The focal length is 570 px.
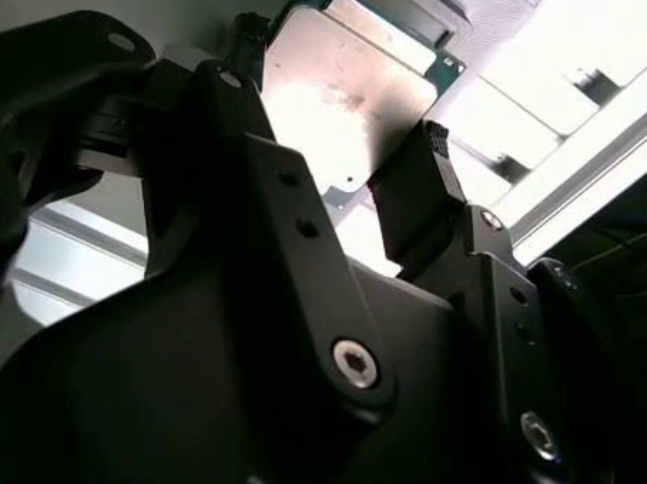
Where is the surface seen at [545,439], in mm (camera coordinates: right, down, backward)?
(30, 27, -80)

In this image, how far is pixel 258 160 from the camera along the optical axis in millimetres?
91

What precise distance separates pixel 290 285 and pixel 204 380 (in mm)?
16

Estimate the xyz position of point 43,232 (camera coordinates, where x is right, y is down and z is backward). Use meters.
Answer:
(-0.115, -0.004, -0.225)

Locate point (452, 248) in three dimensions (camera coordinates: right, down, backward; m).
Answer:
(0.028, 0.001, -0.127)

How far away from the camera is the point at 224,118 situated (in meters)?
0.10

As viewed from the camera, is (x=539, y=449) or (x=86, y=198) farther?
(x=86, y=198)

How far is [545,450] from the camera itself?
0.257 feet

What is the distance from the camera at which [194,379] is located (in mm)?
66

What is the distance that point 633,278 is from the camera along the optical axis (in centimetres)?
138.6

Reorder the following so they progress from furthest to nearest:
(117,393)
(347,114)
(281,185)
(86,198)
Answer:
(86,198)
(347,114)
(281,185)
(117,393)

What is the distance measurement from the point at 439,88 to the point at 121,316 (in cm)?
11.4

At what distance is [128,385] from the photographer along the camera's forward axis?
6.1cm

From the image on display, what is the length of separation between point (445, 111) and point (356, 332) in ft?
0.45

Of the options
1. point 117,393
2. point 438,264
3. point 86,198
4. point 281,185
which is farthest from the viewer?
point 86,198

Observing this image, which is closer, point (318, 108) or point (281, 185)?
point (281, 185)

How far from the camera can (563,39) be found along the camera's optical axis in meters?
0.18

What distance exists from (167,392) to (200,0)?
0.436ft

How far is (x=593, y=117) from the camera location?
7.96 inches

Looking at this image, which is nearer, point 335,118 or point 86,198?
point 335,118

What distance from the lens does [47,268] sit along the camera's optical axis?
23.9 cm

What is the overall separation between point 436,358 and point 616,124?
0.503ft

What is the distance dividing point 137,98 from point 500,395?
8.2 centimetres
